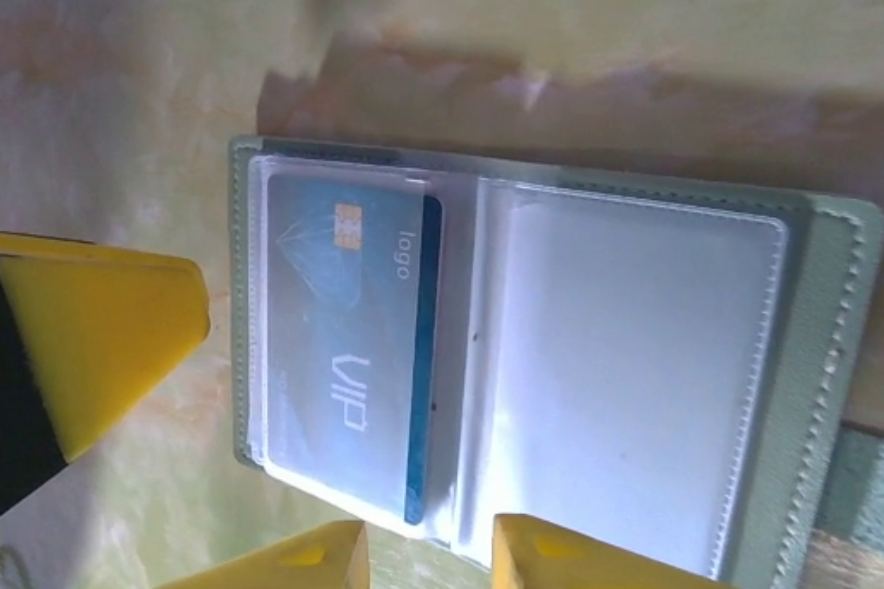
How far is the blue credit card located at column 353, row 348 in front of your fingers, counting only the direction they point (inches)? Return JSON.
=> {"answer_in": 3.1}
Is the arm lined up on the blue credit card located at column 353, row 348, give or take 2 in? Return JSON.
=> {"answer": true}
